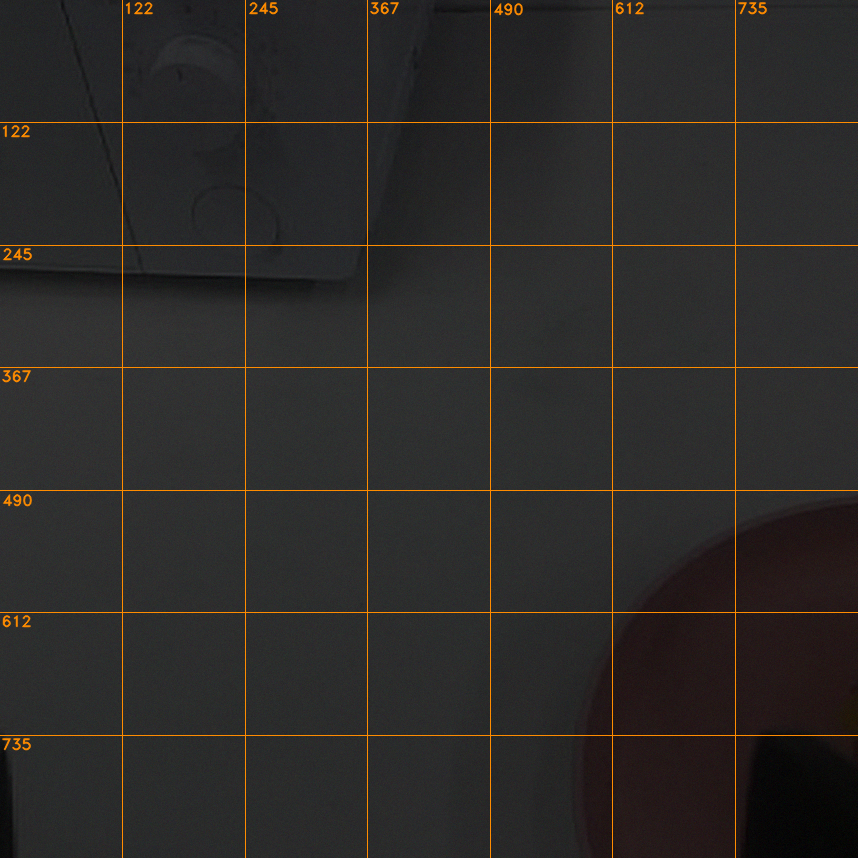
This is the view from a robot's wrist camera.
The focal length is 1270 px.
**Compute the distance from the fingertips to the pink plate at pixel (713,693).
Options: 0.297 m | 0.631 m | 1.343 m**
0.297 m

